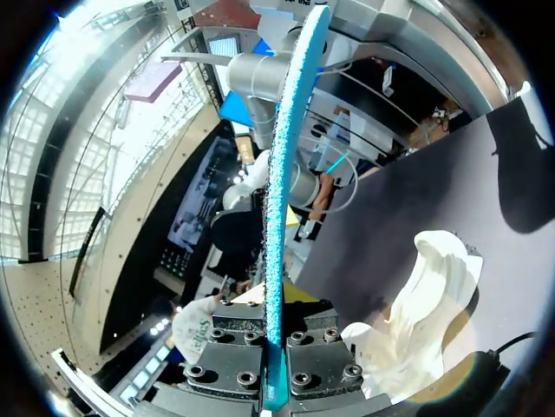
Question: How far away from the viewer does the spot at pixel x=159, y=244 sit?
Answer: 4.74 m

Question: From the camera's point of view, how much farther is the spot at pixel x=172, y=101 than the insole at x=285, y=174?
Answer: 3.59 m

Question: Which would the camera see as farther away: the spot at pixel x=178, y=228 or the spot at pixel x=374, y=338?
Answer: the spot at pixel x=178, y=228

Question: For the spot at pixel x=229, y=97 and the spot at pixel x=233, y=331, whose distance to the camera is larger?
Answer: the spot at pixel x=229, y=97

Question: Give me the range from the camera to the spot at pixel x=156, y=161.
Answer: 4.42 m

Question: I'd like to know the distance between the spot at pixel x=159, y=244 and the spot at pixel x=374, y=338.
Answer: 5.91 m

